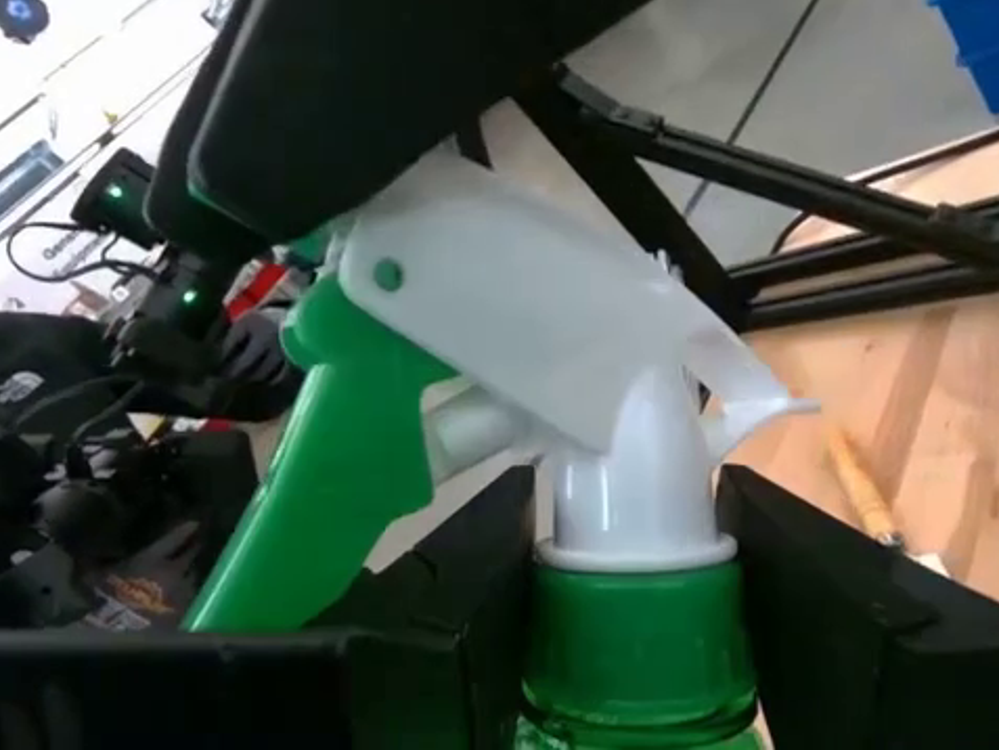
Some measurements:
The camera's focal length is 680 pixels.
Which way should the gripper move sideways to bump into the wooden handle at [857, 484], left or right, from the camera's view?
Right.
If this photo were mirrored top-to-bottom, would the wooden handle at [857, 484] appear on the left or right of the green-and-white spray bottle at [476, 288]?
Right.
If the two were slid sideways, each keeping its distance from the camera, until they overlapped in the picture, which of the wooden handle at [857, 484] or the green-and-white spray bottle at [476, 288] would be on top?
The green-and-white spray bottle.
